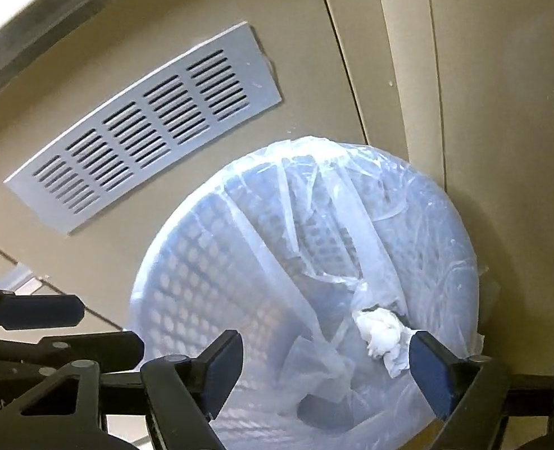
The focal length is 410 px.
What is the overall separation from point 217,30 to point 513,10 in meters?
0.196

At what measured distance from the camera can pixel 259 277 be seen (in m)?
0.402

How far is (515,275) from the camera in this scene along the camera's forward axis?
0.993ft

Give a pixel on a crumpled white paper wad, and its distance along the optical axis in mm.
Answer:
(383, 336), 418 mm

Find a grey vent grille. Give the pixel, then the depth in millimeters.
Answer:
(147, 119), 307 millimeters

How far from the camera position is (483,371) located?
3.15 inches

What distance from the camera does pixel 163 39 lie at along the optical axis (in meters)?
0.264

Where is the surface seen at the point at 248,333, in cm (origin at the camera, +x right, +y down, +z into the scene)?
(-2.9, 10.7, 40.6)

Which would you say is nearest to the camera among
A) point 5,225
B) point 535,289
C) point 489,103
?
point 489,103

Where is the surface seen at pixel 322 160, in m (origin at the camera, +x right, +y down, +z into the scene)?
(0.035, -0.050, 0.323)

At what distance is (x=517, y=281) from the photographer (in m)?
0.302

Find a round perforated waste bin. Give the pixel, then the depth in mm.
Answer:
[193, 289], 354 mm

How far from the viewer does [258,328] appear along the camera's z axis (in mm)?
414

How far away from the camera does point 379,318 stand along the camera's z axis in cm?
42.2

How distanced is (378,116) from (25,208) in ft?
1.103

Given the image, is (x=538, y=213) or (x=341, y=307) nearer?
(x=538, y=213)

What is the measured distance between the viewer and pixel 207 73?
295 millimetres

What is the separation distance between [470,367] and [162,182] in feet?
1.034

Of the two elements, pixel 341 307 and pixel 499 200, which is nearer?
pixel 499 200

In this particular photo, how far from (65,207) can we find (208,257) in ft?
0.448
